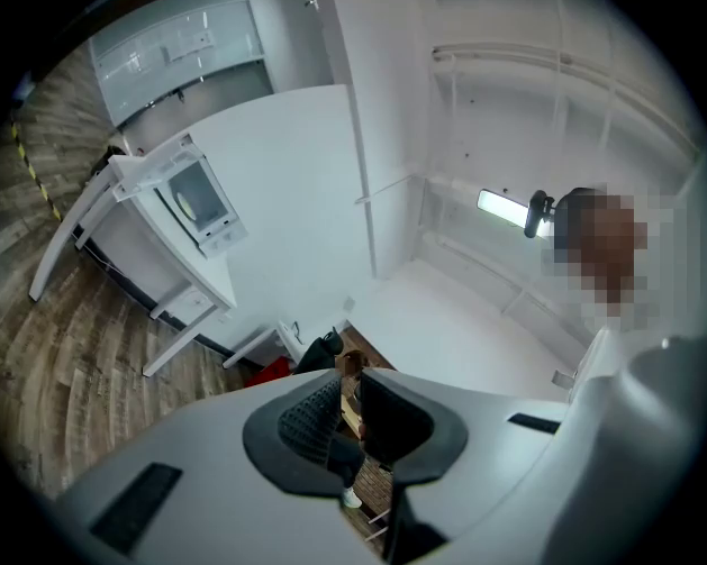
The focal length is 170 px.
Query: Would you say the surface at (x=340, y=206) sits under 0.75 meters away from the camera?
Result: no
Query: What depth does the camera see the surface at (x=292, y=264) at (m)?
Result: 1.61 meters
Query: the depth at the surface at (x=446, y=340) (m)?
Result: 2.13 meters
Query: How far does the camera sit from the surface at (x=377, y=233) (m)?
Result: 2.10 meters
